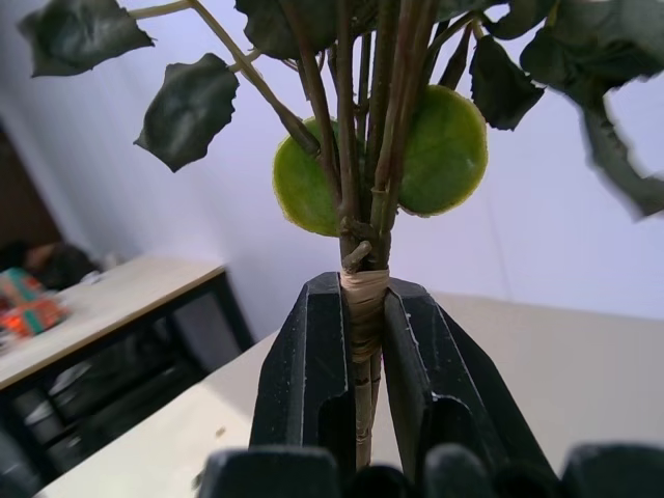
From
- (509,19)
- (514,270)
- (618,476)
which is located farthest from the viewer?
(514,270)

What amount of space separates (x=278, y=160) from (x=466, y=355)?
60mm

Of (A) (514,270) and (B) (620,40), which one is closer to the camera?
(B) (620,40)

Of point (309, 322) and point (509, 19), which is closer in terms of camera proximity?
point (309, 322)

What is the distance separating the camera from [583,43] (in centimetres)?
8.8

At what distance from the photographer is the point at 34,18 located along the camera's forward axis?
0.087m

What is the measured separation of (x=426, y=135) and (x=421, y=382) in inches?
2.03

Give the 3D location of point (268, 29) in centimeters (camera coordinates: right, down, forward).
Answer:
(-1.2, -4.6, 8.5)

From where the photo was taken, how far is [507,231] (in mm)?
567

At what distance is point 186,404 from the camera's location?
0.683 meters

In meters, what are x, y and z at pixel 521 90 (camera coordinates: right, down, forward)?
(0.050, -0.040, 0.103)

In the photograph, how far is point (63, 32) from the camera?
8.8cm

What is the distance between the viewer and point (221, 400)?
26.08 inches

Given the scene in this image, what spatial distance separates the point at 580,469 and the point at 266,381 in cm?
4.4

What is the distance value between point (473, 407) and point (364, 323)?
0.112 feet

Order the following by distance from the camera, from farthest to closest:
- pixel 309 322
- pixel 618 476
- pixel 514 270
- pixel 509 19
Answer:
1. pixel 514 270
2. pixel 509 19
3. pixel 309 322
4. pixel 618 476

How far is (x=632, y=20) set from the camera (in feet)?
0.272

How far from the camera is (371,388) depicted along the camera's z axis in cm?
9.7

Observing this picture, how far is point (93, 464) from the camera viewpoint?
1.976ft

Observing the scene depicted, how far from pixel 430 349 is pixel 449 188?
3.9 centimetres

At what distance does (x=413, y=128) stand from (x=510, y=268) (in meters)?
0.561

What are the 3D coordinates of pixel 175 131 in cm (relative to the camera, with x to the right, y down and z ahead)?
(-3.7, -2.9, 10.1)
